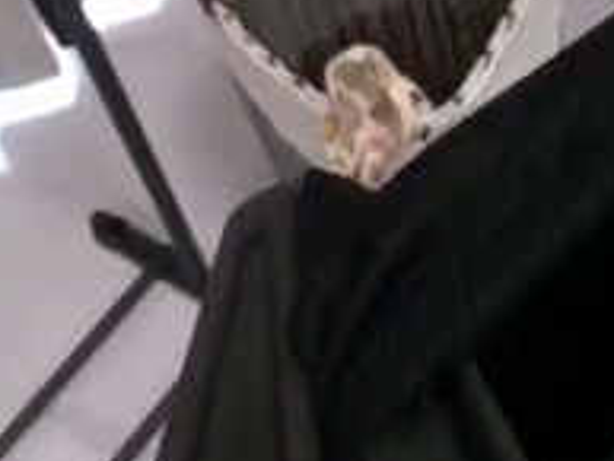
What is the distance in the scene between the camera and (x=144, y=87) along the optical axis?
1.542 m

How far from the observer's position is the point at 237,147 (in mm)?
1436

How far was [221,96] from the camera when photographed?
150.0 centimetres

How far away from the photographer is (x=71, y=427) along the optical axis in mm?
1221

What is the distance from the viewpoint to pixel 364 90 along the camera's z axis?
757 millimetres

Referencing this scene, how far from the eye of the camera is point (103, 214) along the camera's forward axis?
1361mm

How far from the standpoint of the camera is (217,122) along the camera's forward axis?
1471 mm
